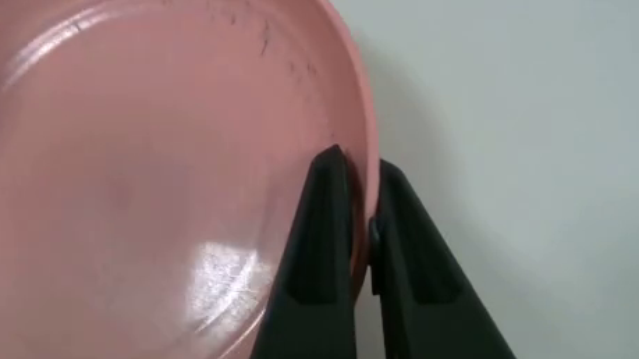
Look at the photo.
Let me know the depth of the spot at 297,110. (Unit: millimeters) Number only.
146
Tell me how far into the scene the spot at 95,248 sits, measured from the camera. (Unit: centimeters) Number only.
15.3
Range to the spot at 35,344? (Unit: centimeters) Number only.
14.5
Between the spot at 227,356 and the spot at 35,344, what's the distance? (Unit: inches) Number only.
2.6
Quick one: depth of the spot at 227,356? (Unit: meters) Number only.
0.134
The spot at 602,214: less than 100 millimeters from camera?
No.
